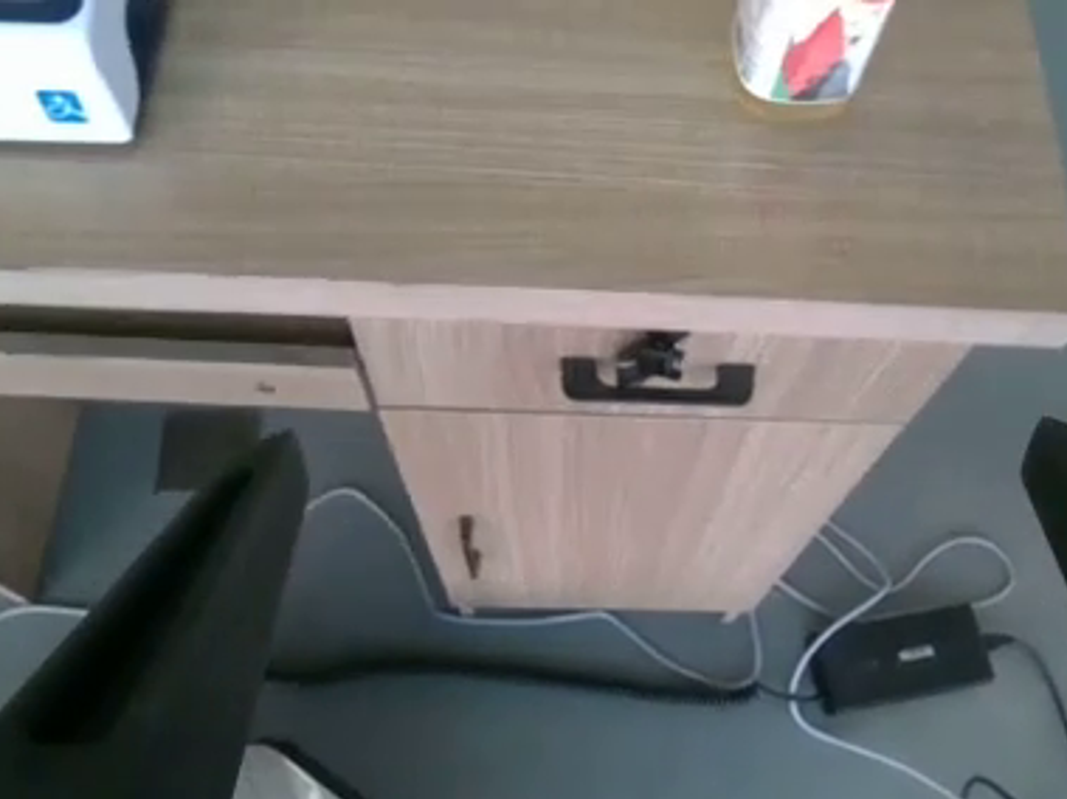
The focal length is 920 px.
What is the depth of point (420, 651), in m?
1.053
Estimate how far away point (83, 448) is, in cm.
111.9
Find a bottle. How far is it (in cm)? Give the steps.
Location: (806, 40)
Edges: (736, 59), (868, 59)
Apparent span = 868 − 736 = 132 px
True span ≈ 6.1 cm
Depth = focal length × true span / apparent span = 920 × 6.1 / 132 = 42.5 cm
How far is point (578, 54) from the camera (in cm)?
46.1
